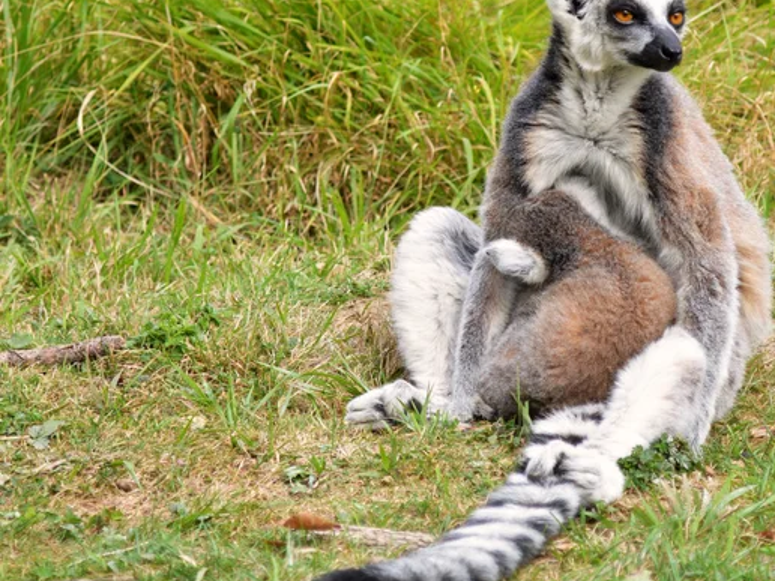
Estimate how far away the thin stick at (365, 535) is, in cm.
642.6
